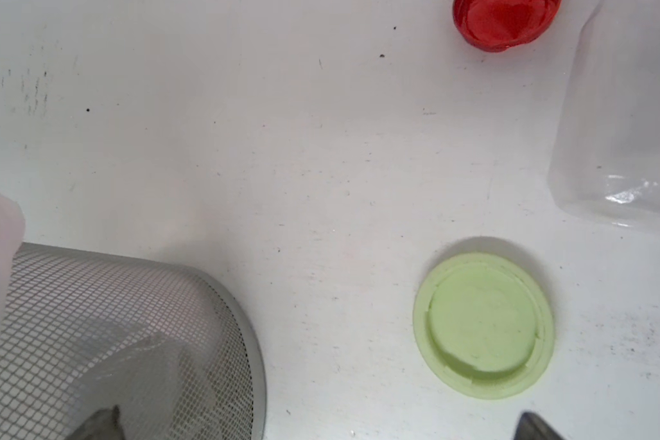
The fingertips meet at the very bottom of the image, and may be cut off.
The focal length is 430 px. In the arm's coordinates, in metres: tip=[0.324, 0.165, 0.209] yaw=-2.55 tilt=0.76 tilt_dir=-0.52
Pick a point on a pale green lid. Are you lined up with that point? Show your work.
Pale green lid: at (483, 325)
Where the gripper would land if lowered straight down: (436, 341)
Gap right in the picture: about 0.027 m
Gap up in the picture: about 0.010 m
Picture right, in the arm's axes = (cos(yaw), sin(yaw)) = (cos(-2.55), sin(-2.55)) = (-0.830, -0.558)
Picture up, in the arm's axes = (-sin(yaw), cos(yaw)) = (0.558, -0.830)
Move = gap right * picture right + gap up * picture up = 0.027 * (-0.830, -0.558) + 0.010 * (0.558, -0.830) = (-0.017, -0.023) m
New position = tip + move = (0.324, 0.165) + (-0.017, -0.023) = (0.307, 0.142) m
Distance to move = sqrt((-0.017)^2 + (-0.023)^2) = 0.029 m
Lined up (within 0.02 m)? 0.029 >= 0.02, so no
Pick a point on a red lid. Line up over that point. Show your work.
Red lid: at (508, 1)
Where the gripper would land if lowered straight down: (436, 341)
Gap right in the picture: about 0.057 m
Gap up in the picture: about 0.206 m
Picture right, in the arm's axes = (cos(yaw), sin(yaw)) = (cos(-2.55), sin(-2.55)) = (-0.830, -0.558)
Picture up, in the arm's axes = (-sin(yaw), cos(yaw)) = (0.558, -0.830)
Move = gap right * picture right + gap up * picture up = 0.057 * (-0.830, -0.558) + 0.206 * (0.558, -0.830) = (0.068, -0.203) m
New position = tip + move = (0.324, 0.165) + (0.068, -0.203) = (0.392, -0.038) m
Distance to move = sqrt(0.068^2 + (-0.203)^2) = 0.214 m
Lined up before the move (within 0.02 m)? 0.214 >= 0.02, so no
